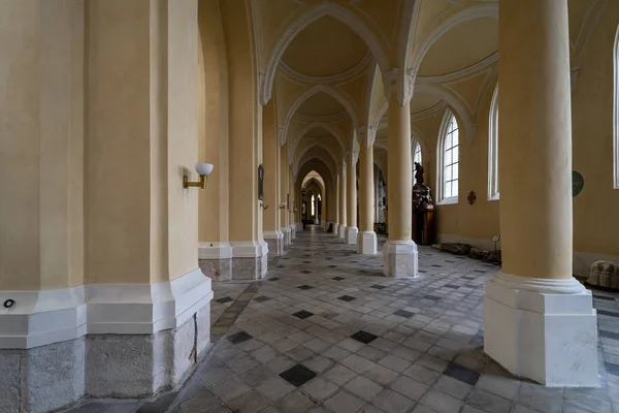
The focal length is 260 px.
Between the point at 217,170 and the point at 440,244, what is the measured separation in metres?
9.70

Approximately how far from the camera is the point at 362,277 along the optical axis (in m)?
5.53

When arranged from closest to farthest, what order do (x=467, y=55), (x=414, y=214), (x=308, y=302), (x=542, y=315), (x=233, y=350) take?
1. (x=542, y=315)
2. (x=233, y=350)
3. (x=308, y=302)
4. (x=467, y=55)
5. (x=414, y=214)

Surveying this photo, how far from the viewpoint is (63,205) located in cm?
177

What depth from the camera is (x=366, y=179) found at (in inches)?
361

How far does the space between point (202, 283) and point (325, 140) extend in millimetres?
15557

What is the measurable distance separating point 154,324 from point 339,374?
1.45 metres

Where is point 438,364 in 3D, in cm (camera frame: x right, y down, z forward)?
(111, 136, 220)

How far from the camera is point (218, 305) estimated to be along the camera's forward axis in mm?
3740

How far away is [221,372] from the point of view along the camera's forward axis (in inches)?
82.3

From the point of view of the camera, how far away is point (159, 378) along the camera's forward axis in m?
1.82

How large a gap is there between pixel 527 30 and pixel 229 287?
508 cm

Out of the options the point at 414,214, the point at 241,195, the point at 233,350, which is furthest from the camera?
the point at 414,214

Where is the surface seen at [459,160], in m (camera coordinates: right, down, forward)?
(5.93, -1.81, 10.13)

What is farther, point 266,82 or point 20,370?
point 266,82

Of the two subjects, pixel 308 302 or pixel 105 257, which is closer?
pixel 105 257

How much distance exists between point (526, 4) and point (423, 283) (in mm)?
4311

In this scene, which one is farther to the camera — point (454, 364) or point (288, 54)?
point (288, 54)

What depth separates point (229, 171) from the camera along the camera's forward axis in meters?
5.27

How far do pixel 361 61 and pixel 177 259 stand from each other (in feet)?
29.1

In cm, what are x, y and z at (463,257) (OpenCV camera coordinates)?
(506, 168, 841)

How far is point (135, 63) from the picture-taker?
1.89 meters

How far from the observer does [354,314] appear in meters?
3.38
